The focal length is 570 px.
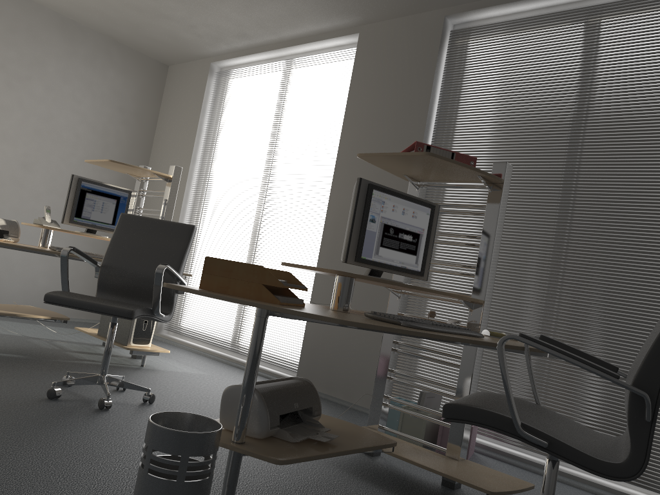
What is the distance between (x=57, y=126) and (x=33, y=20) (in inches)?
39.0

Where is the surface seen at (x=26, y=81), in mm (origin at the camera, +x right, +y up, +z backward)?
(-2890, 1578, -5435)

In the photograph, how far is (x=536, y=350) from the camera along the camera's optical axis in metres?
2.17

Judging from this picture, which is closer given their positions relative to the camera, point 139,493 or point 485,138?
point 139,493

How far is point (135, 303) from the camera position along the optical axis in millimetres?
3373

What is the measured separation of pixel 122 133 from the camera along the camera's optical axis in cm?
620

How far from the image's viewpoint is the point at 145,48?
612 centimetres

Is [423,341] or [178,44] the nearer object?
[423,341]

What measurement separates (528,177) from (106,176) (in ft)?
14.5

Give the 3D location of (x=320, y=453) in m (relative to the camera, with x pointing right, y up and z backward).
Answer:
(-0.03, -0.67, -1.87)

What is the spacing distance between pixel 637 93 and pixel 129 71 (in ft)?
16.4

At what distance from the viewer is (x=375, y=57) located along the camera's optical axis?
456cm

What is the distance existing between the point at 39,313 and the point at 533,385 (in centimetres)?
336

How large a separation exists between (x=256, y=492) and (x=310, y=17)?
150 inches

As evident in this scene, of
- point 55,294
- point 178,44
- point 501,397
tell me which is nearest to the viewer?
point 501,397

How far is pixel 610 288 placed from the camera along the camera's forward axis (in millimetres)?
3221

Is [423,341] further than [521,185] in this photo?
Yes

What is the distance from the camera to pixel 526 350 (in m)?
2.11

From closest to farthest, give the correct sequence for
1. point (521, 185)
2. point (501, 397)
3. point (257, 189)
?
point (501, 397)
point (521, 185)
point (257, 189)

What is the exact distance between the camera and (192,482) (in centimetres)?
154

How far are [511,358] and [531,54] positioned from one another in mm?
1983

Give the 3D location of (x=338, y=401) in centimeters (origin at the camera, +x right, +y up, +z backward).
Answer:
(6, -112, -418)

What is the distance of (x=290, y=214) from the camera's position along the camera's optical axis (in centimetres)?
497
